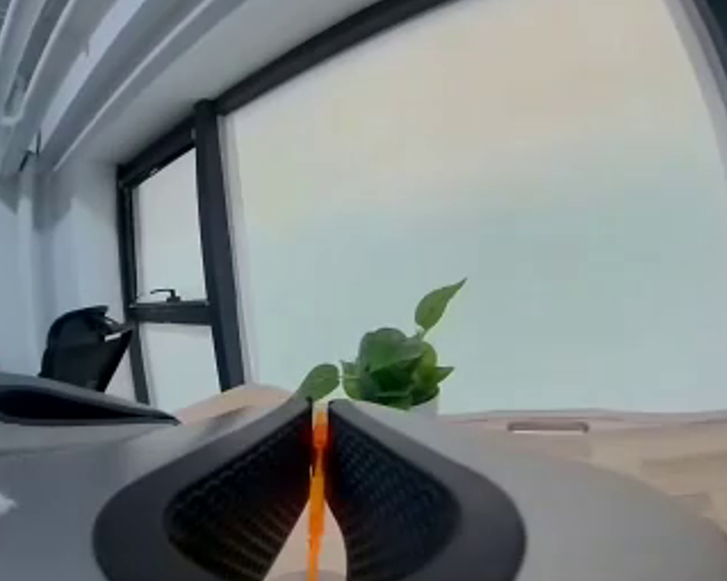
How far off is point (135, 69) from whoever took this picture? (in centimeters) Approx. 103.3 cm
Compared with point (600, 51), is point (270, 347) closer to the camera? No
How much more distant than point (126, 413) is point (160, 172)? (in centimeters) Approx. 130.9 cm
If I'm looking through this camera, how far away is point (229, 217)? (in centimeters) Approx. 125.1 cm
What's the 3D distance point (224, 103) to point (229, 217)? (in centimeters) Approx. 46.2 cm
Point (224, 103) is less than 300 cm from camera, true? Yes
